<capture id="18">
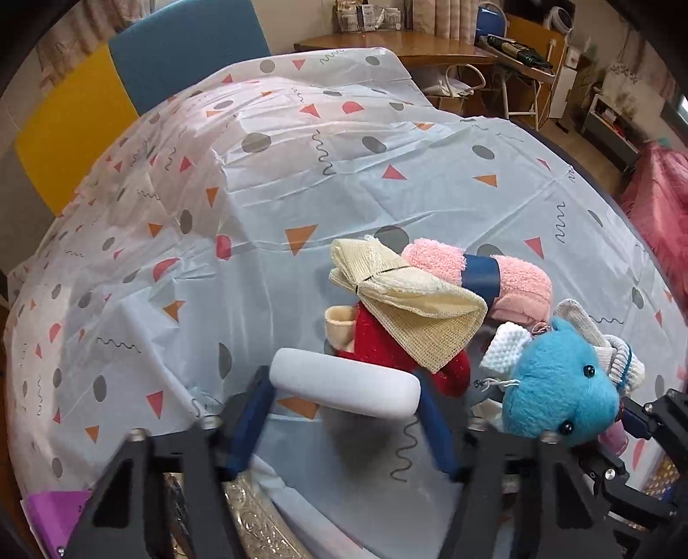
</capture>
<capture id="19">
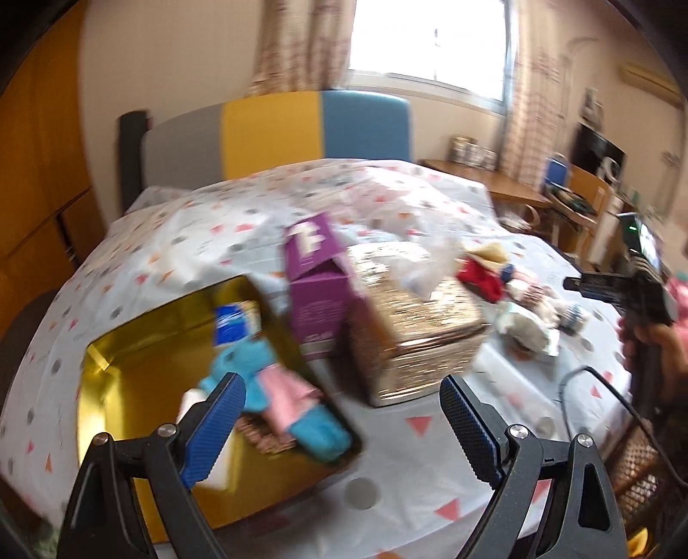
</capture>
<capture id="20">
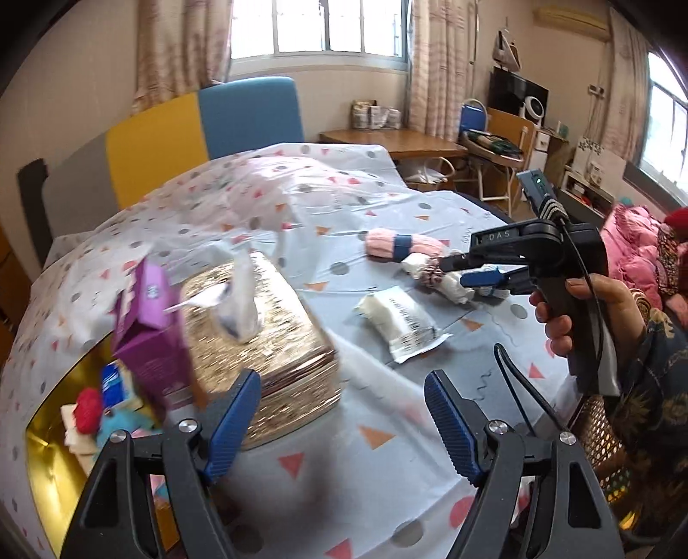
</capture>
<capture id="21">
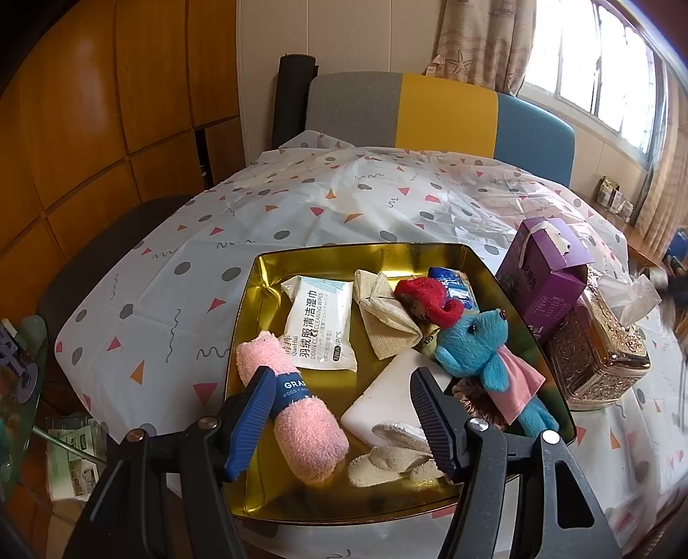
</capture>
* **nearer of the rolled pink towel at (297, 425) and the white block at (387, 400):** rolled pink towel
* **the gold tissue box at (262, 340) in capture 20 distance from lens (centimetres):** 19.6
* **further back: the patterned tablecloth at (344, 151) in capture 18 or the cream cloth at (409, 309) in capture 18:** patterned tablecloth
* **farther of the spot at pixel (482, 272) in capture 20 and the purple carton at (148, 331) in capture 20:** spot at pixel (482, 272) in capture 20
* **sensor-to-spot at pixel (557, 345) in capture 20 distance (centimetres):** 15.8
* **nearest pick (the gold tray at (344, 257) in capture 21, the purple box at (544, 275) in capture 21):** purple box
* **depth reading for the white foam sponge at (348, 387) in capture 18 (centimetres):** 9.1
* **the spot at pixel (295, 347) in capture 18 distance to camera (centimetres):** 19.6
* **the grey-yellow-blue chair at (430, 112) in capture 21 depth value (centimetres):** 75.6
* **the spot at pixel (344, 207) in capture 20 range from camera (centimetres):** 52.7
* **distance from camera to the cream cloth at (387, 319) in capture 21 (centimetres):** 23.2
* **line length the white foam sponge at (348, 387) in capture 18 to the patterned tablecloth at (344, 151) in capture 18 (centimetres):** 25.7
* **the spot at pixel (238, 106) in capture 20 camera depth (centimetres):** 71.4
